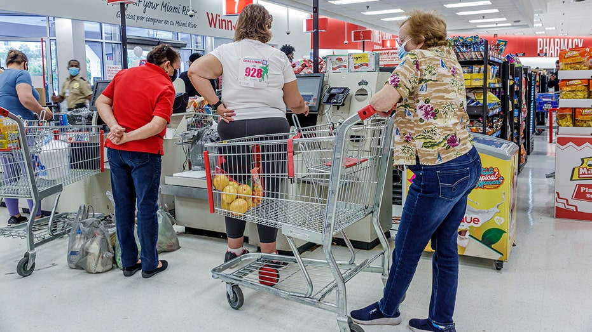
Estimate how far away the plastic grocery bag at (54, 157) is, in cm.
366.4
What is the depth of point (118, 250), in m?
3.412
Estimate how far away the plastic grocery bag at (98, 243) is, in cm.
338.3
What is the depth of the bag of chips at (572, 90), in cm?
460.2
